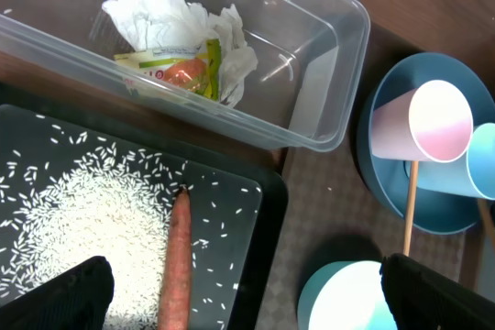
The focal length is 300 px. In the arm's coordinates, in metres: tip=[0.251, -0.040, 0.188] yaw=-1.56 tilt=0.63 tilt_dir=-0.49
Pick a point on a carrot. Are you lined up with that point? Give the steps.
Carrot: pixel (174, 301)
Where the gripper would land if lowered vertically: (176, 219)
Gap right in the image: about -0.001 m
Gap up in the image: about -0.068 m
Image right, in the arm's axes = (cos(yaw), sin(yaw)) = (cos(-1.56), sin(-1.56)) = (0.011, -1.000)
Image up, in the arm's axes = (-sin(yaw), cos(yaw)) = (1.000, 0.011)
Move = gap right * image right + gap up * image up = -0.001 * (0.011, -1.000) + (-0.068) * (1.000, 0.011) = (-0.068, 0.000) m
Target = tip + move = (0.251, -0.040) + (-0.068, 0.000) = (0.183, -0.040) m
Length of the move = sqrt((-0.068)^2 + 0.000^2) = 0.068 m
Lined up (within 0.02 m)? 0.068 >= 0.02, so no
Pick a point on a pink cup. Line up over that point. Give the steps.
Pink cup: pixel (423, 123)
Where the gripper would land if lowered vertically: (176, 219)
Gap right in the image: about 0.240 m
Gap up in the image: about 0.095 m
Image right, in the arm's axes = (cos(yaw), sin(yaw)) = (cos(-1.56), sin(-1.56)) = (0.011, -1.000)
Image up, in the arm's axes = (-sin(yaw), cos(yaw)) = (1.000, 0.011)
Move = gap right * image right + gap up * image up = 0.240 * (0.011, -1.000) + 0.095 * (1.000, 0.011) = (0.098, -0.239) m
Target = tip + move = (0.251, -0.040) + (0.098, -0.239) = (0.349, -0.279) m
Length of the move = sqrt(0.098^2 + (-0.239)^2) = 0.258 m
Already lined up (within 0.02 m)? 0.258 >= 0.02, so no
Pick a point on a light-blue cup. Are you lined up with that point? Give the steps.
Light-blue cup: pixel (454, 174)
Where the gripper would land if lowered vertically: (176, 219)
Gap right in the image: about 0.269 m
Gap up in the image: about 0.043 m
Image right, in the arm's axes = (cos(yaw), sin(yaw)) = (cos(-1.56), sin(-1.56)) = (0.011, -1.000)
Image up, in the arm's axes = (-sin(yaw), cos(yaw)) = (1.000, 0.011)
Move = gap right * image right + gap up * image up = 0.269 * (0.011, -1.000) + 0.043 * (1.000, 0.011) = (0.046, -0.269) m
Target = tip + move = (0.251, -0.040) + (0.046, -0.269) = (0.297, -0.309) m
Length of the move = sqrt(0.046^2 + (-0.269)^2) = 0.273 m
Lined up (within 0.02 m)? 0.273 >= 0.02, so no
